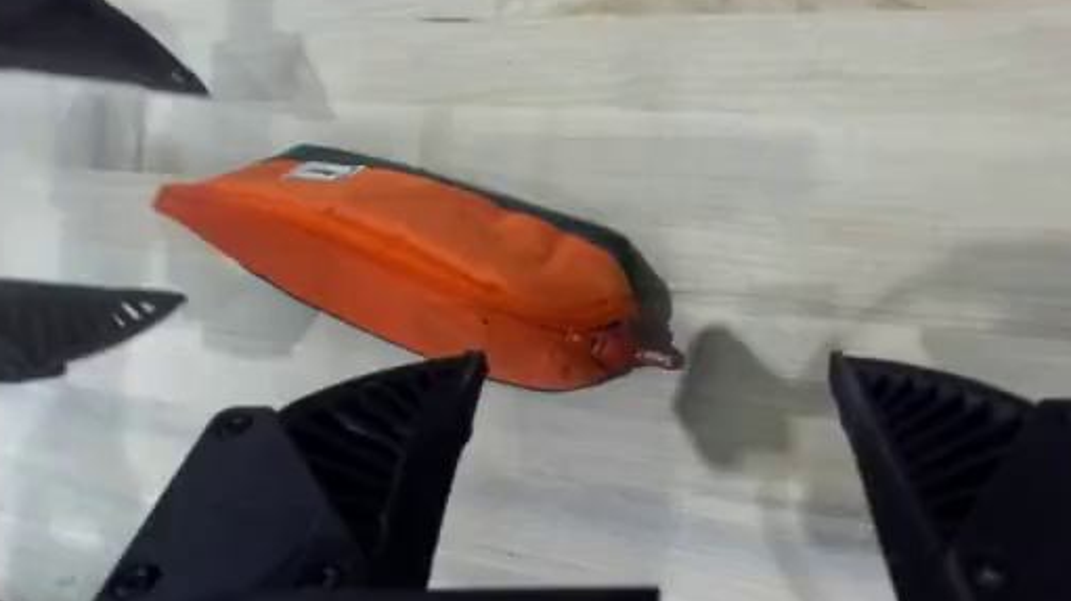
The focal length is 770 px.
I'm curious how wide the bag seen at x=439, y=262 is.
A: 7.5 centimetres B: 11.6 centimetres
Answer:
A
Work out how long the bag seen at x=439, y=262 is.
A: 5.9 centimetres B: 22.0 centimetres C: 14.2 centimetres D: 9.2 centimetres
Answer:
B
